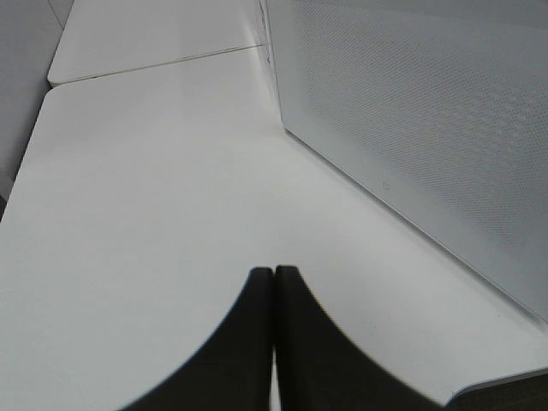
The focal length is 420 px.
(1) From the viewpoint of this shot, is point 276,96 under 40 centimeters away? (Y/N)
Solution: N
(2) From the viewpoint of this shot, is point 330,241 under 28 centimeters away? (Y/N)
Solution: N
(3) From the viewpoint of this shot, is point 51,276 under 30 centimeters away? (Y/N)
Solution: N
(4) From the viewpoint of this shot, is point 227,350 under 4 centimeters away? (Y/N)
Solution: N
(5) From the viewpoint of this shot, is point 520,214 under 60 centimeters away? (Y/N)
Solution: Y
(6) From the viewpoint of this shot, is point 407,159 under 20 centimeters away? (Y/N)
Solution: N
